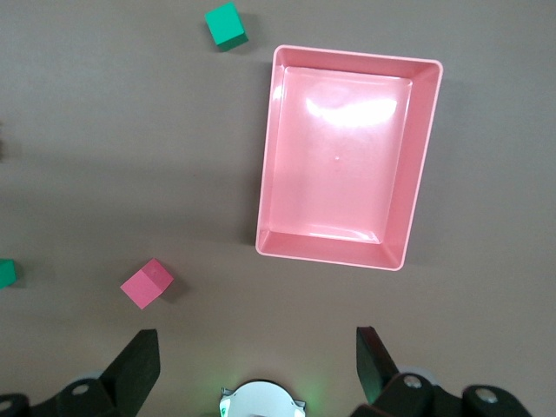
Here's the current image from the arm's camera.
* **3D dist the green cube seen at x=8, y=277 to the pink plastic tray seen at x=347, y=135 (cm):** 73.9
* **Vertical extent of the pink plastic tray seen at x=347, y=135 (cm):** 8.1
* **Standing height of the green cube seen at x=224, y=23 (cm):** 4.8
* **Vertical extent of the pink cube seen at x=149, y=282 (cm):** 5.5
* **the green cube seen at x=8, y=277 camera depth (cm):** 68.8
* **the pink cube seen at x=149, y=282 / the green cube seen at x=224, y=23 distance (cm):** 47.0
